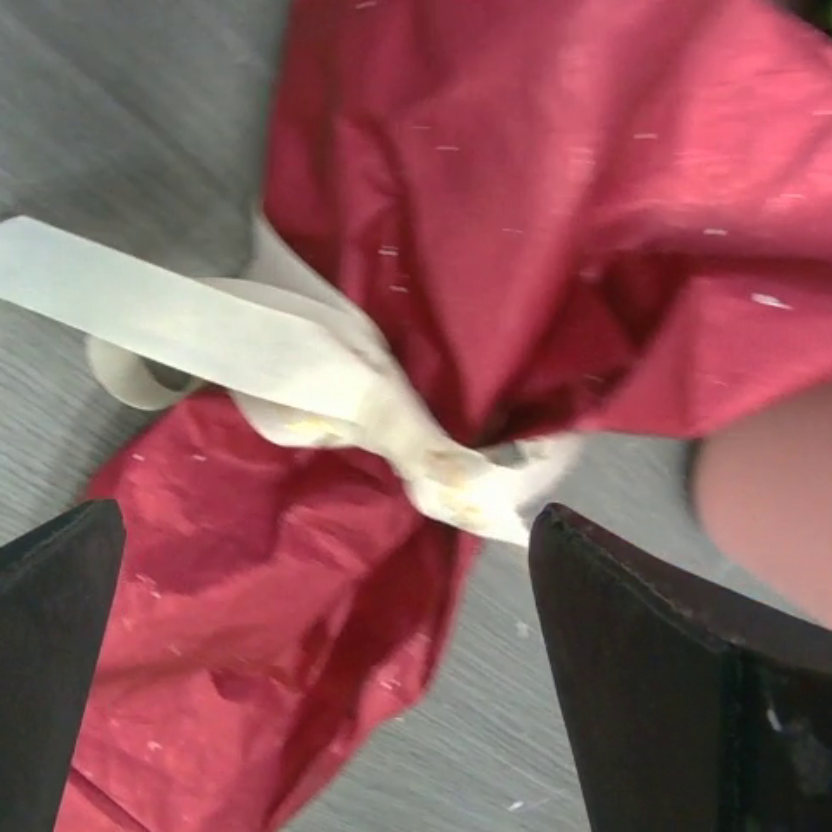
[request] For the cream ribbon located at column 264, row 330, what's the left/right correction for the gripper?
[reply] left: 1.4 cm
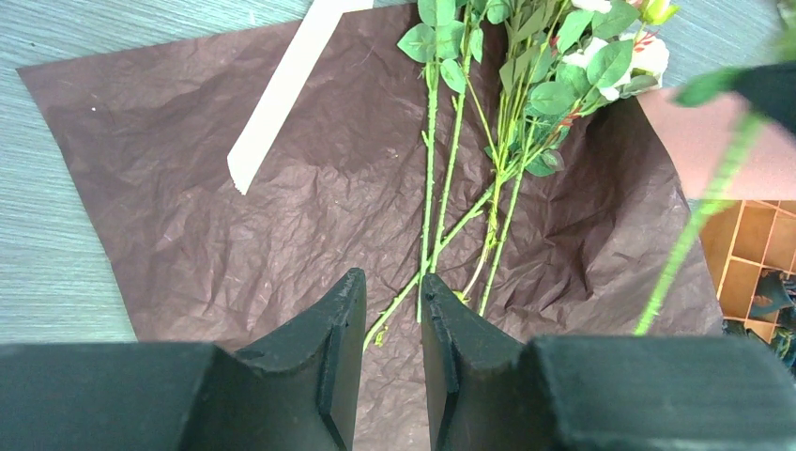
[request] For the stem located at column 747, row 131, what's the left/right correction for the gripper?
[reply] right: 29.5 cm
